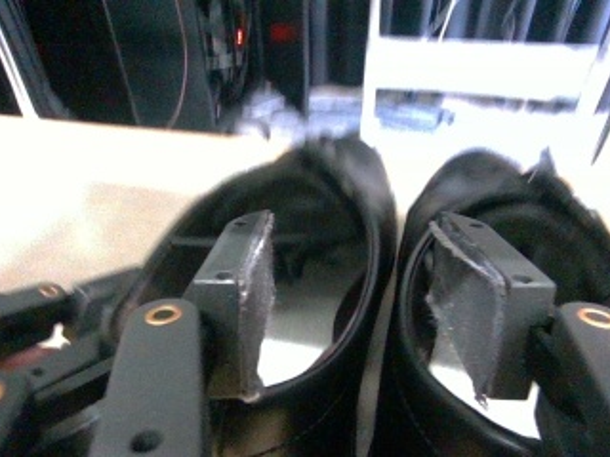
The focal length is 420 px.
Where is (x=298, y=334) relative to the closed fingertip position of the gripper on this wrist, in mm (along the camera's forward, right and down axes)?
(107, -14, 49)

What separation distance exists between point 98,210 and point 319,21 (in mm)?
1924

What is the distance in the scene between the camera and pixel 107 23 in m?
1.43

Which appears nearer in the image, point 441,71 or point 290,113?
point 441,71

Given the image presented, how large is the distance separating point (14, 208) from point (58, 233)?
5.6cm

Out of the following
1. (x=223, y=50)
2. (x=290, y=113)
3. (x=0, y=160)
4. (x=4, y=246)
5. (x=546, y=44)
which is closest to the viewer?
(x=4, y=246)

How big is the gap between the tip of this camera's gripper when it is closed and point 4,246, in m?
0.27

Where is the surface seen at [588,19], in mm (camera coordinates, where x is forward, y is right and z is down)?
(1552, 1083, -799)

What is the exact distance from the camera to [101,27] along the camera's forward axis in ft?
4.71

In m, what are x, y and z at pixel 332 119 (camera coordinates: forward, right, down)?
(1.947, 0.131, -0.516)

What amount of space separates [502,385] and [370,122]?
1.93 metres

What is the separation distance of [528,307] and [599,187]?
34.4 cm

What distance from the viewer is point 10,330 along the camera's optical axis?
0.14 metres

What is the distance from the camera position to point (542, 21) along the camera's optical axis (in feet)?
5.23

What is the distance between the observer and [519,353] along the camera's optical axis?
0.246 feet

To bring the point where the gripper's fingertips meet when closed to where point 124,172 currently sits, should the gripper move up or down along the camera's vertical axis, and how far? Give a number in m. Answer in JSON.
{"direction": "up", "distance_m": 0.054}

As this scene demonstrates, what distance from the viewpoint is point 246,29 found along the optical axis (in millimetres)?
2034

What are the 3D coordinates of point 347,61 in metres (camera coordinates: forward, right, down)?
(2.134, 0.223, -0.863)

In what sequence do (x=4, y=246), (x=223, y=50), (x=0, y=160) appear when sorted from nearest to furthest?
(x=4, y=246), (x=0, y=160), (x=223, y=50)

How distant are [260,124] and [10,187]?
1.77 m

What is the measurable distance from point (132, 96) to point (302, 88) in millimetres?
841

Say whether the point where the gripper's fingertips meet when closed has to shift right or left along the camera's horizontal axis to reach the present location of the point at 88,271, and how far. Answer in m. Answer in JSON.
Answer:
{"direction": "left", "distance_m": 0.146}

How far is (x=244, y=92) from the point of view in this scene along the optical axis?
6.892 feet

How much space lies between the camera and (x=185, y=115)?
160.8 cm

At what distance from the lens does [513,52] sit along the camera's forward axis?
1.62 m

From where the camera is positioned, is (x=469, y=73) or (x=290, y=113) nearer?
(x=469, y=73)
